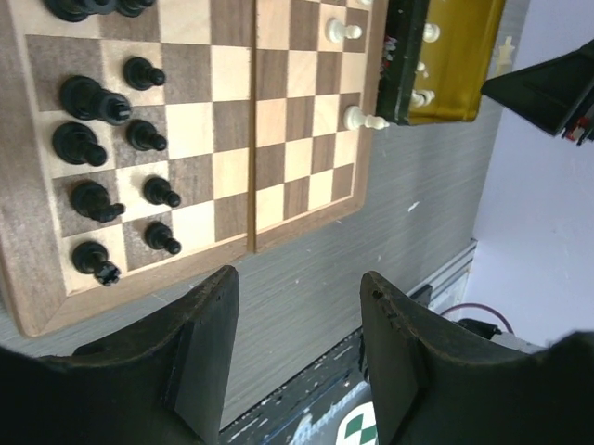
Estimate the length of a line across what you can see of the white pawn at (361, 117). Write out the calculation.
True span ~ 3.0 cm
Opposite edges: (343, 117), (380, 117)
Span in pixels = 380 - 343 = 37 px
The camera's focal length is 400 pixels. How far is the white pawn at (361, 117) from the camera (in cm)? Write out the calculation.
Distance from the camera = focal length * true span / span in pixels = 400 * 3.0 / 37 = 32.4 cm
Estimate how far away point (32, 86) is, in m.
0.168
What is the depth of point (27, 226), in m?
0.184
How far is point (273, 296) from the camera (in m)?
0.382
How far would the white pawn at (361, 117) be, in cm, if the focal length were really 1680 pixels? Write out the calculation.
Distance from the camera = focal length * true span / span in pixels = 1680 * 3.0 / 37 = 136.2 cm
